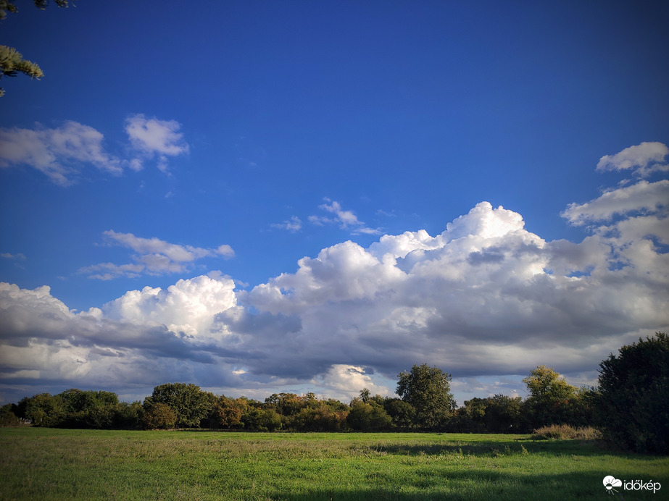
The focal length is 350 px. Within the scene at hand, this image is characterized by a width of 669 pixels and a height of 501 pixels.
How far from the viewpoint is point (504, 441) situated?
37.5 metres

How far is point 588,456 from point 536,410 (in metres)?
55.3

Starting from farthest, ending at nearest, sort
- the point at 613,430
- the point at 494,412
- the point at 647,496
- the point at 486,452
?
the point at 494,412
the point at 486,452
the point at 613,430
the point at 647,496

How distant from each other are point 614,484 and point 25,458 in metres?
30.6

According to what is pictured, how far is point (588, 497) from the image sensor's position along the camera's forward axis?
35.2 ft

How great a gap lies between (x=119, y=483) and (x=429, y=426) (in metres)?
74.9

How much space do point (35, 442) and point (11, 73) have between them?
3728 cm

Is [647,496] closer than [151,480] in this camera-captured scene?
Yes

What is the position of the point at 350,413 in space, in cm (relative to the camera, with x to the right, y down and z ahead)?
(367, 3758, 7962)

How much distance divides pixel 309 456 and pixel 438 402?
2488 inches

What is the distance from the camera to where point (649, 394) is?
60.5 feet

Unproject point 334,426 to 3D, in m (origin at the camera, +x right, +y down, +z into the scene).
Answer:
(0.00, 39.78, 78.06)

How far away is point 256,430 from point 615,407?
73146mm

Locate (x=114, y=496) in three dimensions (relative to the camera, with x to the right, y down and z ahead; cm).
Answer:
(-851, 951, 1338)

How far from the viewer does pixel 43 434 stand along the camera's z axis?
144 feet

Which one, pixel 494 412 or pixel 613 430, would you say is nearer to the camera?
pixel 613 430

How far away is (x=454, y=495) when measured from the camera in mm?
12305

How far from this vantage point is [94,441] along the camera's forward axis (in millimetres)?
34469

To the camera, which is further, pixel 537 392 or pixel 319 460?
pixel 537 392

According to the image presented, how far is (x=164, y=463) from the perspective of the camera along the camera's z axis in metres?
21.2

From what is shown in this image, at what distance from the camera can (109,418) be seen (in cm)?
7075

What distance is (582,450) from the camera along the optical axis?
21812mm

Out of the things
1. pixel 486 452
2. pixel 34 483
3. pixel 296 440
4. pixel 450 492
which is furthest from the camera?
pixel 296 440
